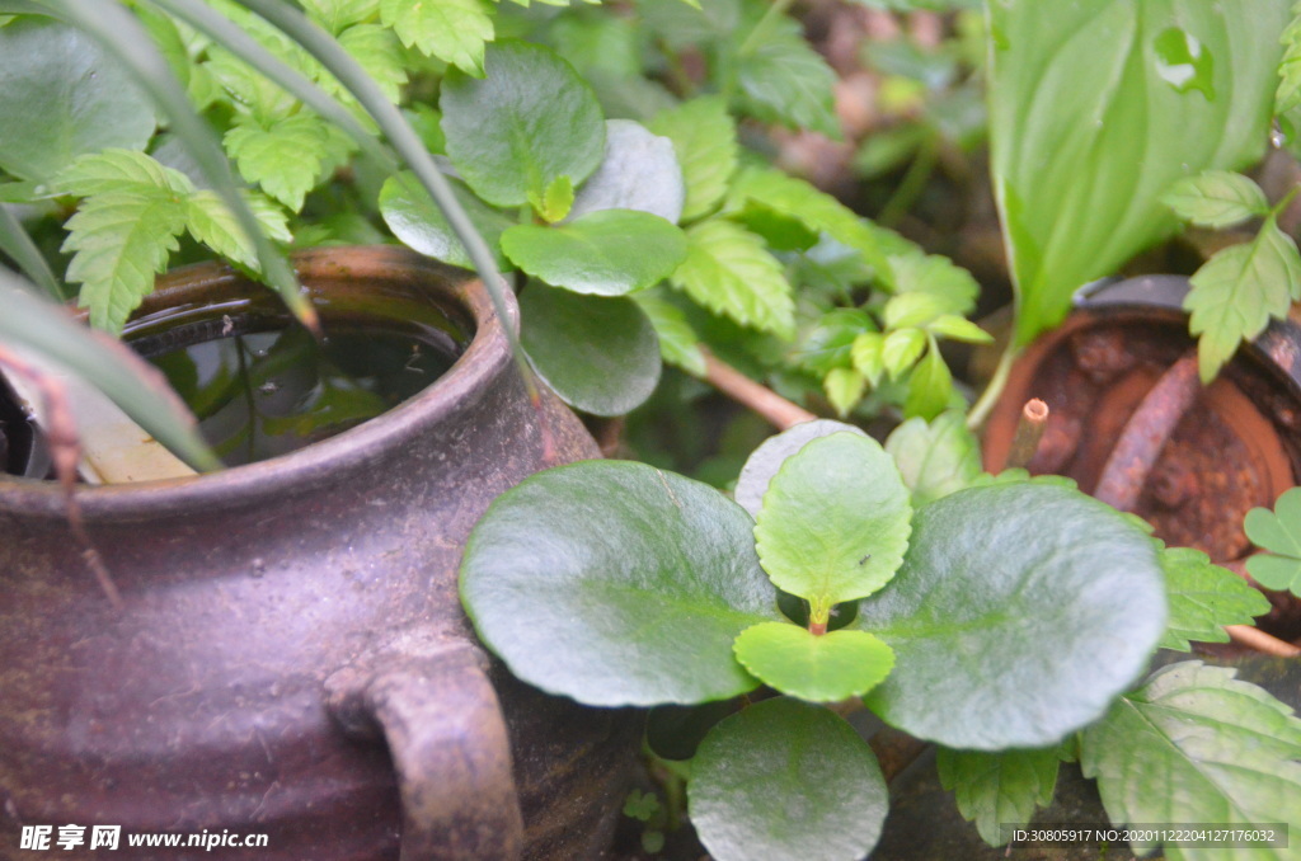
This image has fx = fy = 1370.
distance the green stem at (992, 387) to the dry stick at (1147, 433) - 4.8 centimeters
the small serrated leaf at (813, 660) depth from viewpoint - 25.1 centimeters
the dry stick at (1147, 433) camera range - 36.1 centimeters
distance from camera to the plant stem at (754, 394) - 37.6 centimeters
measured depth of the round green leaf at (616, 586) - 25.6 centimeters
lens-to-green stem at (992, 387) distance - 39.4 centimeters
